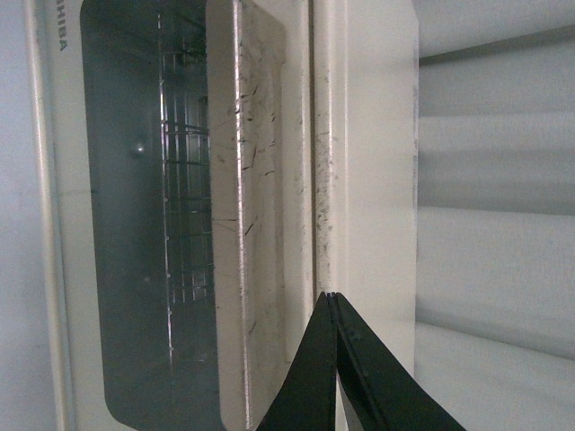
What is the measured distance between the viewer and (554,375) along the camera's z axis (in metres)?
0.250

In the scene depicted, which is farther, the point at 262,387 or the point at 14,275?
the point at 14,275

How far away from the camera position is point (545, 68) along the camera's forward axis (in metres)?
0.261

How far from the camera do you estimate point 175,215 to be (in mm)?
294

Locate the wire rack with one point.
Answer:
[185,180]

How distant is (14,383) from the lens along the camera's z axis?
0.721ft

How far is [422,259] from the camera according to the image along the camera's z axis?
29.6 cm

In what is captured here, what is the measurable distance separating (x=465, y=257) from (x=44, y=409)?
0.318 meters

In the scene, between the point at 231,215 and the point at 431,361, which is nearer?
the point at 231,215

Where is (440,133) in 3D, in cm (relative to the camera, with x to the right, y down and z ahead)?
(12.1, -6.9, 28.2)

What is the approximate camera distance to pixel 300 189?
121 millimetres

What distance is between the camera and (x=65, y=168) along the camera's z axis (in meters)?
0.202

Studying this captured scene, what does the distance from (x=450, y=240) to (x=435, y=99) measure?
11.7cm

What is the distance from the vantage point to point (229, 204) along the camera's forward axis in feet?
0.336

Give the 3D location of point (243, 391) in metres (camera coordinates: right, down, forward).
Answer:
(-0.013, 0.051, 0.106)

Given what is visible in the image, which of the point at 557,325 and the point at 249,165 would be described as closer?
the point at 249,165

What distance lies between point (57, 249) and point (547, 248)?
316 millimetres

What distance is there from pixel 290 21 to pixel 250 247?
0.075 metres
